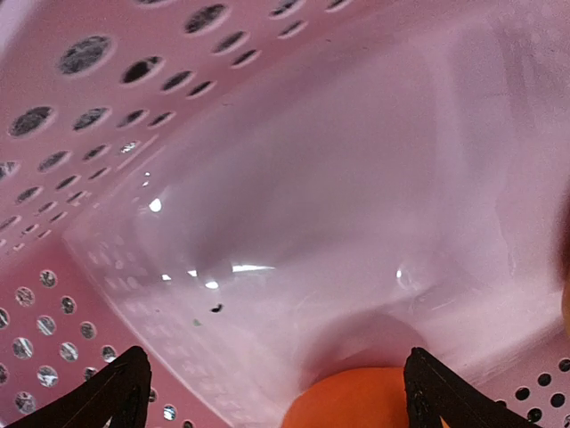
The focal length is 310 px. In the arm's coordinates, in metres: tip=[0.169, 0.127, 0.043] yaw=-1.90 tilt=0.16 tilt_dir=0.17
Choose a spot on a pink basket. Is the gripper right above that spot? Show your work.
Pink basket: at (272, 193)
Spot straight below the gripper: (283, 317)
Offset right in the image ~ -0.004 m
Offset up in the image ~ 0.052 m
Image right, in the arm's axes = (cos(yaw), sin(yaw)) = (cos(-1.90), sin(-1.90)) = (-0.323, -0.946)
Image up, in the arm's axes = (-sin(yaw), cos(yaw)) = (0.946, -0.323)
Move = offset right * image right + offset up * image up = -0.004 * (-0.323, -0.946) + 0.052 * (0.946, -0.323) = (0.050, -0.013) m
Goal = tip + move = (0.169, 0.127) + (0.050, -0.013) = (0.219, 0.114) m
Length of the move = sqrt(0.050**2 + (-0.013)**2) = 0.052 m
Lined up (within 0.02 m)? 0.052 >= 0.02, so no
